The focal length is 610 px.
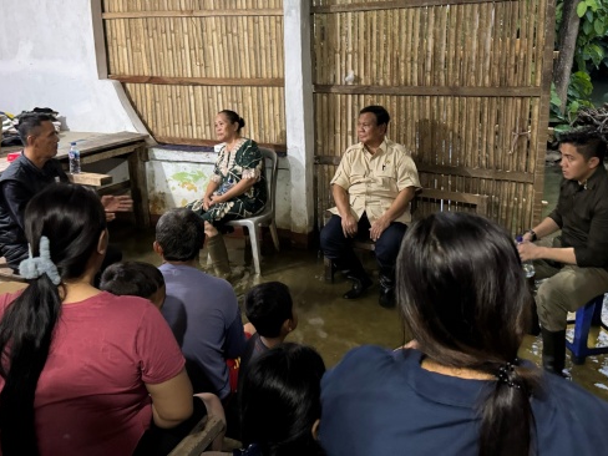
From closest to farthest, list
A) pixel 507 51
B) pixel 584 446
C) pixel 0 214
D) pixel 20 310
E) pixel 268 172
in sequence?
pixel 584 446, pixel 20 310, pixel 0 214, pixel 507 51, pixel 268 172

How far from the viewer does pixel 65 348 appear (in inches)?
62.2

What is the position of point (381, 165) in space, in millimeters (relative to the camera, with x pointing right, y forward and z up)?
(555, 4382, 449)

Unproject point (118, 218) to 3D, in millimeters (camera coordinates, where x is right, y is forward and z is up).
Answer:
(-1822, 6053, 92)

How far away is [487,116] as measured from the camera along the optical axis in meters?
4.35

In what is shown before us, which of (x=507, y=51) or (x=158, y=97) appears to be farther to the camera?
(x=158, y=97)

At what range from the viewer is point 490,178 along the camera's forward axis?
446cm

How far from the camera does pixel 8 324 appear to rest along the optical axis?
156 cm

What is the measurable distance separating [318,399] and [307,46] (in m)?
3.76

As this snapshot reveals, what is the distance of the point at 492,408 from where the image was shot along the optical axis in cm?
102

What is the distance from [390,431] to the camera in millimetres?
1107

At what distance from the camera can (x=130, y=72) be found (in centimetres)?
564

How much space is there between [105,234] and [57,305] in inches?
9.8

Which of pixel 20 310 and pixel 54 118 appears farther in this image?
pixel 54 118

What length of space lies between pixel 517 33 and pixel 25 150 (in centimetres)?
317

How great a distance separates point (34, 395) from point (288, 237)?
12.4 ft

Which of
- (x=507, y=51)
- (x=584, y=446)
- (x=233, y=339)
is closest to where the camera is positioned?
(x=584, y=446)

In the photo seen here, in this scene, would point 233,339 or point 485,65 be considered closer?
point 233,339

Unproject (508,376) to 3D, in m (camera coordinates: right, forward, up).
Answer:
(0.35, 1.04, -0.25)

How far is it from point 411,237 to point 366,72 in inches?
148

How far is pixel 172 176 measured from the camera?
5.61 meters

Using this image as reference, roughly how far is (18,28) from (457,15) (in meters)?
4.14

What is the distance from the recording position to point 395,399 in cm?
113
